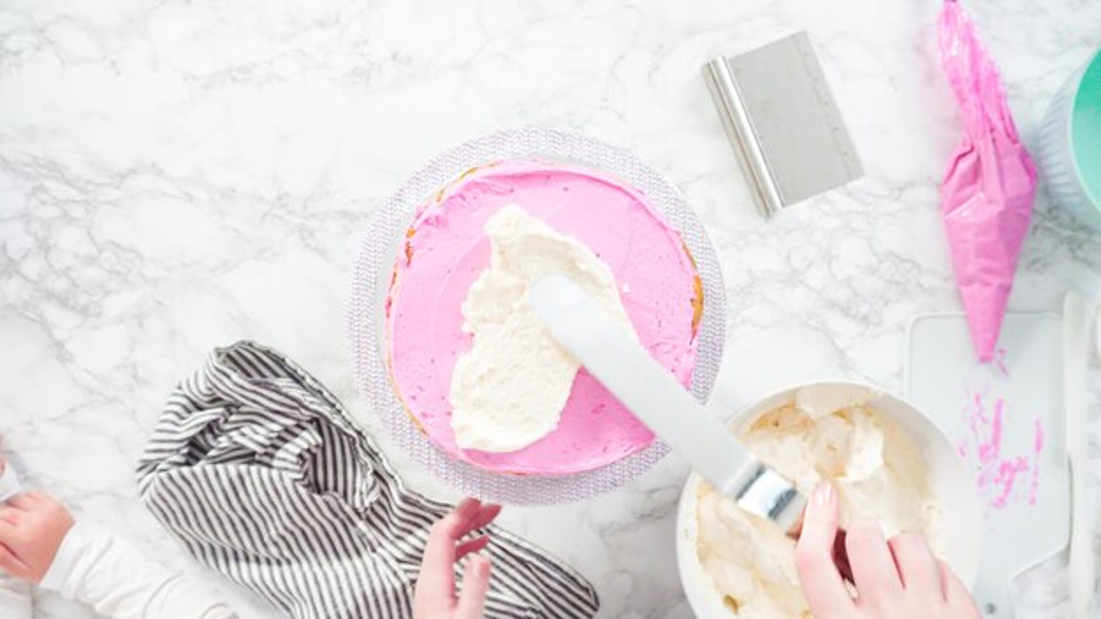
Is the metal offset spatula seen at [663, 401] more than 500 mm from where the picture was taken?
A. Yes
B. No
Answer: A
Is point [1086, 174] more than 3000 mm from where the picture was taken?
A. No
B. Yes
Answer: A
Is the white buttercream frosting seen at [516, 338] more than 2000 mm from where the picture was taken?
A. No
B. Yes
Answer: A
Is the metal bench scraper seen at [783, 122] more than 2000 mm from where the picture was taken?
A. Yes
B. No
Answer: B
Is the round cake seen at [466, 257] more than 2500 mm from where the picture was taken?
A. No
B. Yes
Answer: A
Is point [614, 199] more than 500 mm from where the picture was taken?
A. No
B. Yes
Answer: B
